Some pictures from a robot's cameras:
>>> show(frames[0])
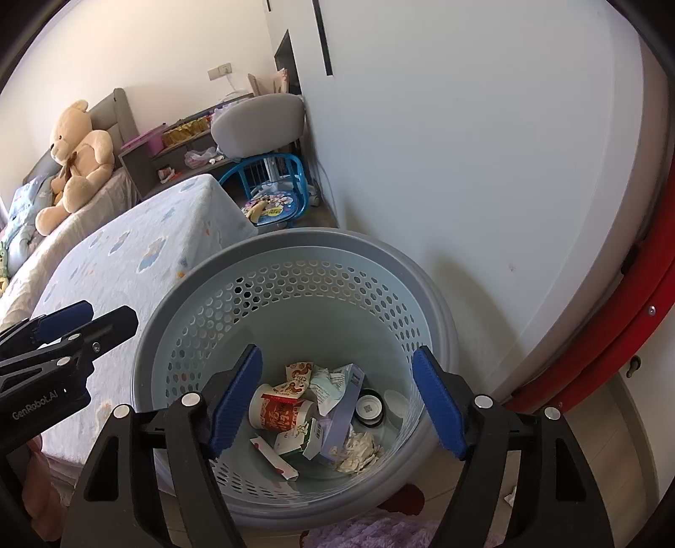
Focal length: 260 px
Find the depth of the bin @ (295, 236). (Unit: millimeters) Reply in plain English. Approximately 259 mm.
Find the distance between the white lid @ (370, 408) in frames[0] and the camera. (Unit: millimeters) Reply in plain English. That's 352 mm.
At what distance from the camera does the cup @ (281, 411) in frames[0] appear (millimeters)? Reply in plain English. About 304 mm.
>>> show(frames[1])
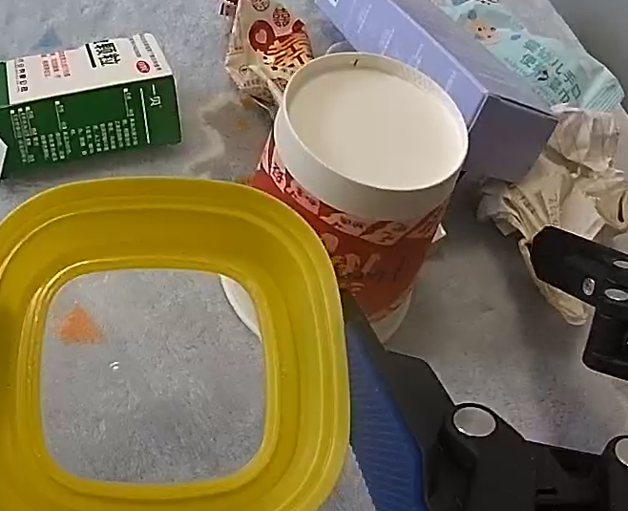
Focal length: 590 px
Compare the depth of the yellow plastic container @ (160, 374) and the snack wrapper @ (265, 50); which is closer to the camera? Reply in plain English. The yellow plastic container.
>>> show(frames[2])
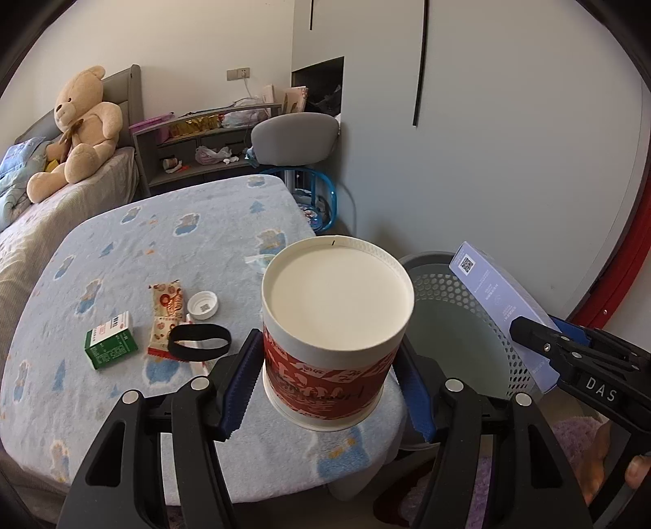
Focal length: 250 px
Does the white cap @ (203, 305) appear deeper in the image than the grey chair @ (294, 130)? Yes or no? No.
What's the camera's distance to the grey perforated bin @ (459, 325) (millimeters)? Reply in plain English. I'd estimate 400 mm.
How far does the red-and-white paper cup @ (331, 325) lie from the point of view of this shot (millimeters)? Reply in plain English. Roughly 74 mm.
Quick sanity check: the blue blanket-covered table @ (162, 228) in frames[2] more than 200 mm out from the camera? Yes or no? Yes.
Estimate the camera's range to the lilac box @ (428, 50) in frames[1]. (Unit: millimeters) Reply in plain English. The camera is 212 mm from the lilac box @ (428, 50) in frames[1].
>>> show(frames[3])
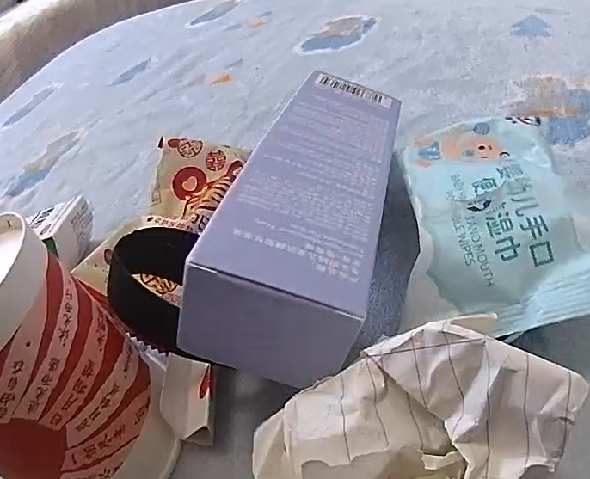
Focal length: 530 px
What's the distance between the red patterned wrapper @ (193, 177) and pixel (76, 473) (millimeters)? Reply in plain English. About 145 mm, straight-line.
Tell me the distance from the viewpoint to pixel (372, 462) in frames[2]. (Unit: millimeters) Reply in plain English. 167 mm.
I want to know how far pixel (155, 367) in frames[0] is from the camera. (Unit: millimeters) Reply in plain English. That's 177 mm.
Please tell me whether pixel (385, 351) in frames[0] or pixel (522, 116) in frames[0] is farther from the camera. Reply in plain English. Pixel (385, 351) in frames[0], it's more distant.
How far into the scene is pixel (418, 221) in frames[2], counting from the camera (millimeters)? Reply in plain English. The camera is 618 mm from pixel (418, 221) in frames[2].
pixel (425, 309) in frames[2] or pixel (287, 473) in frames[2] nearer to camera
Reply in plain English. Pixel (287, 473) in frames[2] is the nearer one.
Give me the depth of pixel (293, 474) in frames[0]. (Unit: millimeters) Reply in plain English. 234 mm or so.
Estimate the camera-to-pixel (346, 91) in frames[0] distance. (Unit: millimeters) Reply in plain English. The camera is 373 mm from pixel (346, 91) in frames[0].
